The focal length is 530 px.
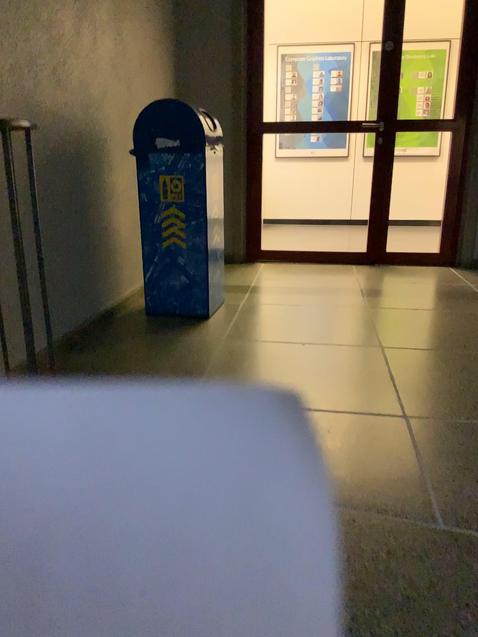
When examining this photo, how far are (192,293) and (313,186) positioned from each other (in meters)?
1.93

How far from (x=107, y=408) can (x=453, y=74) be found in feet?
11.6

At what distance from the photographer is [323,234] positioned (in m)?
4.37

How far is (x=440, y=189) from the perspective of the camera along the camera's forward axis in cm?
409

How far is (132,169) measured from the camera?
3123mm

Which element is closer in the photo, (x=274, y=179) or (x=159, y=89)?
(x=159, y=89)

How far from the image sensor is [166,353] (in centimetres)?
237

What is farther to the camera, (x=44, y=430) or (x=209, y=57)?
(x=209, y=57)

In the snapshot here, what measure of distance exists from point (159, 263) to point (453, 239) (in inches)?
97.7

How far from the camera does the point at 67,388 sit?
1.89 meters

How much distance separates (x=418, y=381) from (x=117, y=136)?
202 centimetres

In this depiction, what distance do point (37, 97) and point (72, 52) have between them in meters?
0.41

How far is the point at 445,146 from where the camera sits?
400 cm

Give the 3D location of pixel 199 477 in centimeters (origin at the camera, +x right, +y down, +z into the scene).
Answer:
(-11, 48, 154)

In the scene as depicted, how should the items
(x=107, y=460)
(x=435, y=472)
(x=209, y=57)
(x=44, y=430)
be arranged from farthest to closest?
1. (x=209, y=57)
2. (x=44, y=430)
3. (x=107, y=460)
4. (x=435, y=472)

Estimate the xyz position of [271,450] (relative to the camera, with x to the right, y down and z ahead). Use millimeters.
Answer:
(102, 423, 1618)

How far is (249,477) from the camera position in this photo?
60.5 inches

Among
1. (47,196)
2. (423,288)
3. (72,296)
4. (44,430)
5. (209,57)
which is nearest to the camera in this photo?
(44,430)

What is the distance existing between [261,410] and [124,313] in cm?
136

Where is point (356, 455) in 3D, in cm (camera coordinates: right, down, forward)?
(35, 43, 157)

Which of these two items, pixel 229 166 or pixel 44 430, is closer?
pixel 44 430

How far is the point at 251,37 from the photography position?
4.00m

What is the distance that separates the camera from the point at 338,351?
2371 mm
